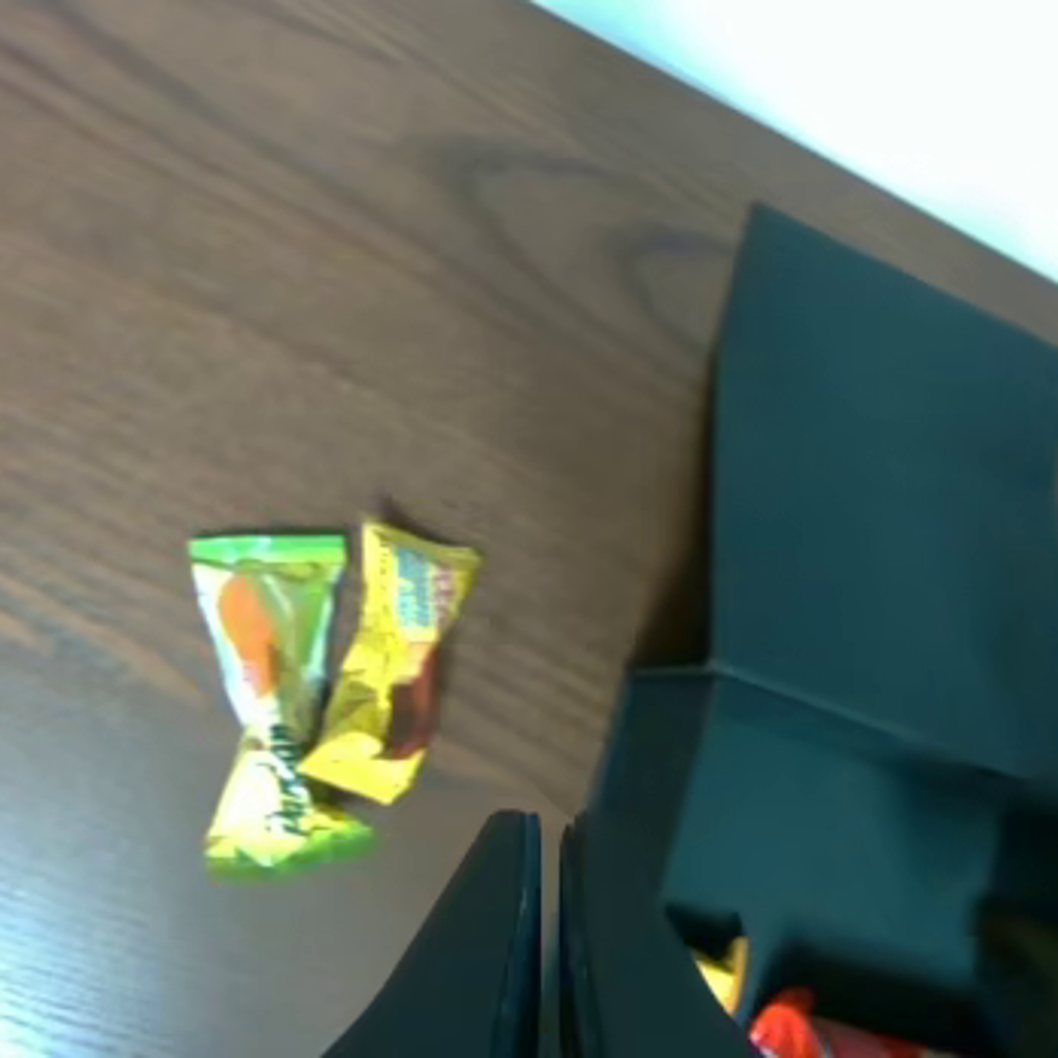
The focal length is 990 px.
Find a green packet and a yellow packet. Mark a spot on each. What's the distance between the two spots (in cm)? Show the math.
Green packet: pixel (266, 573), depth ≈ 37.0 cm
Yellow packet: pixel (378, 722), depth ≈ 35.4 cm
Offset in the image plane ≈ 6.9 cm
Depth offset = 37.0 - 35.4 = 1.6 cm
Distance = sqrt(offset in the image plane^2 + depth offset^2) = sqrt(6.9^2 + 1.6^2) = 7.1 cm
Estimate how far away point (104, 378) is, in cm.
38.2
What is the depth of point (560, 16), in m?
0.475
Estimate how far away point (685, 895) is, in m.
0.411
